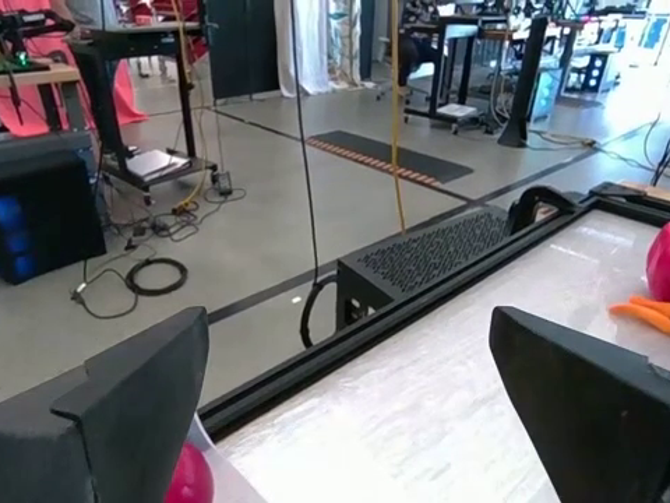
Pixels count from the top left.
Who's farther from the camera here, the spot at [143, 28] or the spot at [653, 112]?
The spot at [653, 112].
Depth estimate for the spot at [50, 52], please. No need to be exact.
About 2.3 meters.
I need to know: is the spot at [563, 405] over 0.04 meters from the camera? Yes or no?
Yes.
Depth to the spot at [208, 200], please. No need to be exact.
About 2.8 meters.
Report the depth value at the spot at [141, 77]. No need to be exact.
About 4.8 meters.
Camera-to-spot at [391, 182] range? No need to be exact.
About 3.1 meters.
